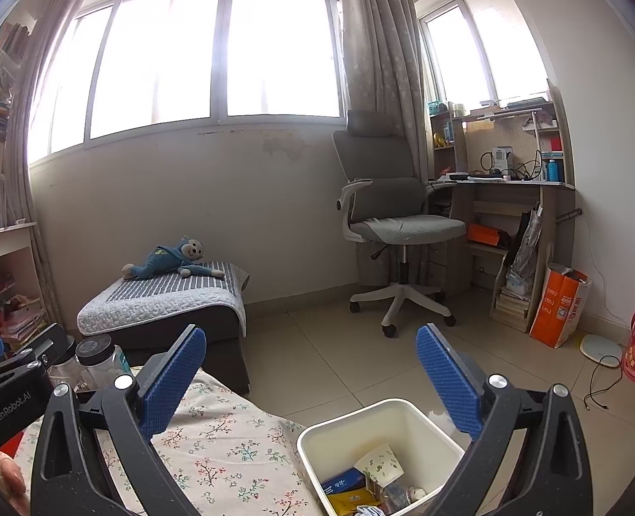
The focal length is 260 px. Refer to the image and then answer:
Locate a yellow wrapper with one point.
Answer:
(347, 502)

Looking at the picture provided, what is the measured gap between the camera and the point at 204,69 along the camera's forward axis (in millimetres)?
1054

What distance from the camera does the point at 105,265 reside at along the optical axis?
3.378 ft

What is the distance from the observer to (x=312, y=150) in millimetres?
1362

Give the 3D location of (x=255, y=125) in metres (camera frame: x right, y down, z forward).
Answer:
(-0.323, -0.695, 1.221)

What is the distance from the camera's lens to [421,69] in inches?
50.11

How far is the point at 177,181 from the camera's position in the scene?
112.2cm

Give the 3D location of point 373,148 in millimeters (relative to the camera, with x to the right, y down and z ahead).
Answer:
(311, -605, 1334)

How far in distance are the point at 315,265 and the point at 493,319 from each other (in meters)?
1.041

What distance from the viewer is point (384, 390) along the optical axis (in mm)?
787

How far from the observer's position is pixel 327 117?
1360 mm

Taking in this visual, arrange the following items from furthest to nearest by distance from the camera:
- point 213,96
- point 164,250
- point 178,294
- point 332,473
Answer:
point 213,96
point 164,250
point 178,294
point 332,473

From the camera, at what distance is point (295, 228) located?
4.619 ft

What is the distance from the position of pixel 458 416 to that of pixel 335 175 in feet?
4.812

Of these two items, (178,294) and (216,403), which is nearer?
(216,403)

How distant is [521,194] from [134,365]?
1.903 m

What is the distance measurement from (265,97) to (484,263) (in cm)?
169.2

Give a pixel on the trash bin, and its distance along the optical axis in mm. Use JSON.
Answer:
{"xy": [347, 422], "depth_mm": 399}

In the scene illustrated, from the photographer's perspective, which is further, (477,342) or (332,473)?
(477,342)
